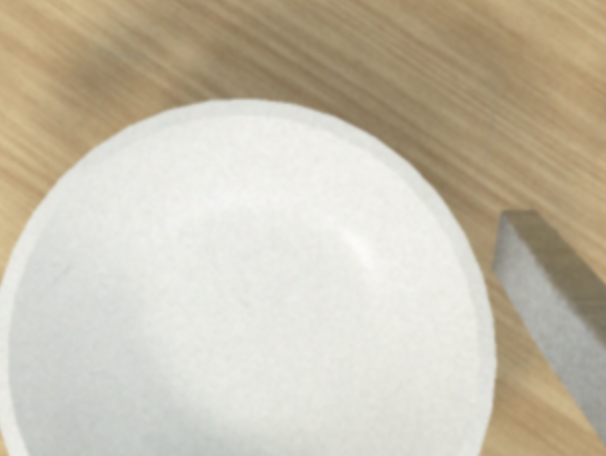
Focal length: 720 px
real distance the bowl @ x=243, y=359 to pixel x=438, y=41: 78 millimetres
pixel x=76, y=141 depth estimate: 151 millimetres
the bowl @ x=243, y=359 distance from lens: 151 millimetres
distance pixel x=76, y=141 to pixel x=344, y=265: 63 millimetres
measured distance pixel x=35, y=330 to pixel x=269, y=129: 58 millimetres
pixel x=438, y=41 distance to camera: 153 millimetres
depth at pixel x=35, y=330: 136 millimetres
